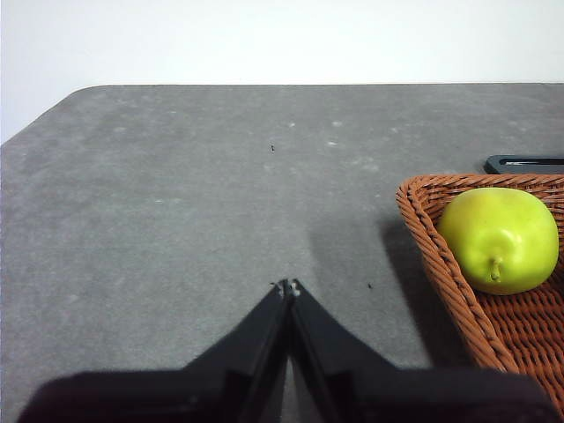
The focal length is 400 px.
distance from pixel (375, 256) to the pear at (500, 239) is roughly 0.111 m
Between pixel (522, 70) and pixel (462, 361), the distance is 0.700 m.
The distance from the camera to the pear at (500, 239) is 0.236 m.
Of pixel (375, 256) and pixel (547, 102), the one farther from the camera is pixel (547, 102).
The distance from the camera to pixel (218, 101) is 0.654 m.
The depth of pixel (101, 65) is 0.700 m.
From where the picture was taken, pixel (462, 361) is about 0.248 m away.
